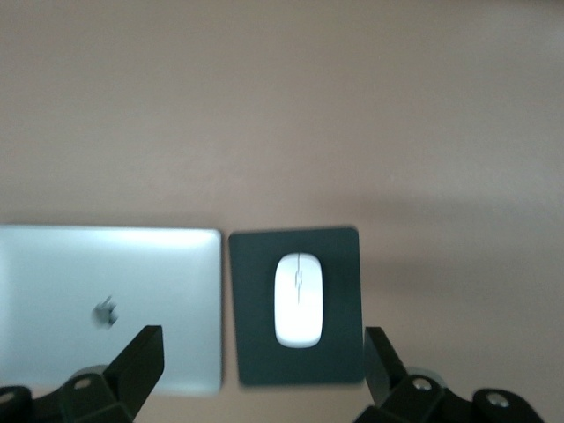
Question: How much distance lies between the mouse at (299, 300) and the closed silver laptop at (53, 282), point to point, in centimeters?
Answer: About 31.6 centimeters, straight-line.

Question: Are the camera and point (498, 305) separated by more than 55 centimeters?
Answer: no

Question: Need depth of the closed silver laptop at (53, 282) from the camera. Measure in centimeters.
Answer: About 43.5 centimeters.

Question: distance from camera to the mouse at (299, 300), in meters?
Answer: It's about 0.423 meters away.

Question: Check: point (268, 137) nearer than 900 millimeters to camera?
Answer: yes

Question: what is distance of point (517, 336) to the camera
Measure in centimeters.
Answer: I'd say 42.6 centimeters.

